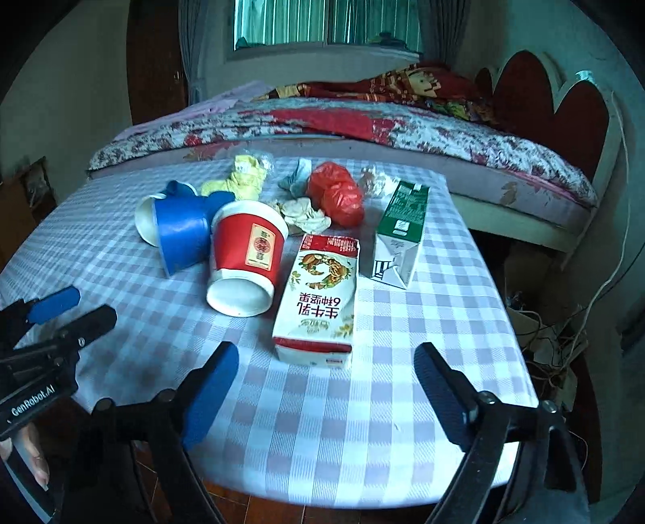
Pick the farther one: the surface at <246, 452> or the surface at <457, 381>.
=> the surface at <246, 452>
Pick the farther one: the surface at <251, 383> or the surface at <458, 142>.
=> the surface at <458, 142>
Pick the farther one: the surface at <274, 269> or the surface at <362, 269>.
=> the surface at <362, 269>
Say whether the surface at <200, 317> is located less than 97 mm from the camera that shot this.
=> no
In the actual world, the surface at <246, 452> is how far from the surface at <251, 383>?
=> approximately 49 mm
